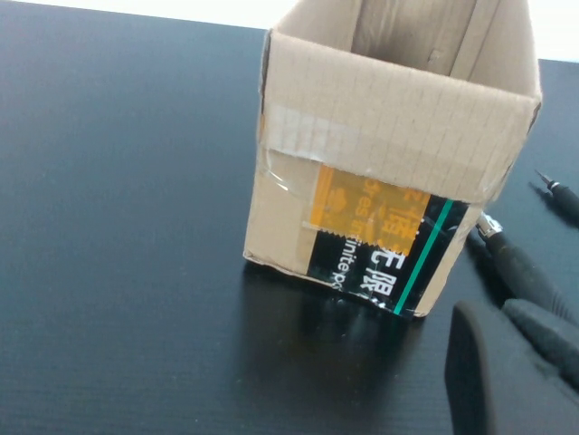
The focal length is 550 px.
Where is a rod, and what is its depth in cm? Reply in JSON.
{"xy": [561, 195], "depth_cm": 38.1}
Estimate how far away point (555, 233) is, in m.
0.354
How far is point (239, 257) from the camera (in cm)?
30.5
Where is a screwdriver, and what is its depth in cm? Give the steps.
Pixel: (528, 272)
Edges: (508, 290), (535, 265)
Apparent size = √((535 − 508)² + (290 − 265)²) = 37 px
True size ≈ 1.9 cm
Depth = focal length × true size / apparent size = 550 × 1.9 / 37 = 28.2 cm
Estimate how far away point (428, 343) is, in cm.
27.5
